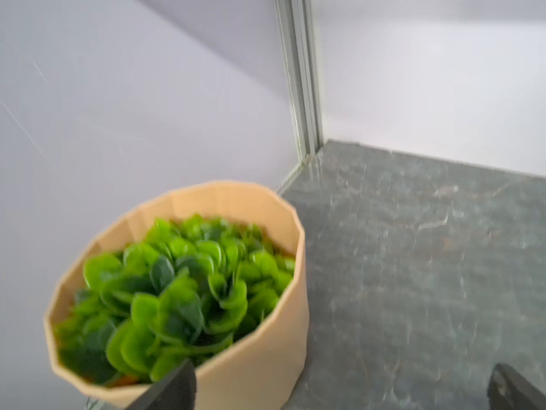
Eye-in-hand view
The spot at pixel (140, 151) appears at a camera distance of 29.7 centimetres.
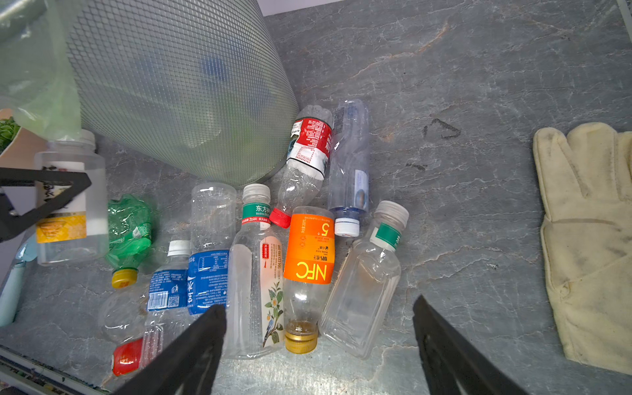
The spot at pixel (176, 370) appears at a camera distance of 6.6 centimetres.
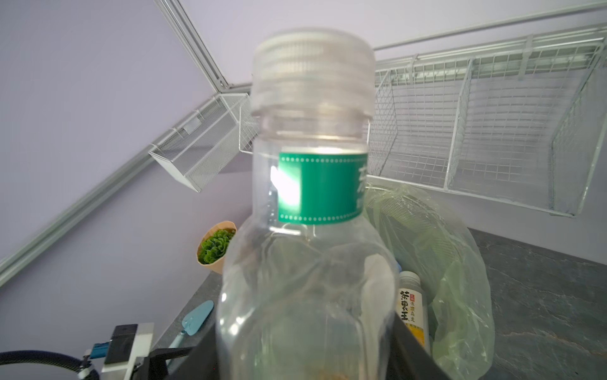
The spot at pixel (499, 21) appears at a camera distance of 25.6 centimetres.
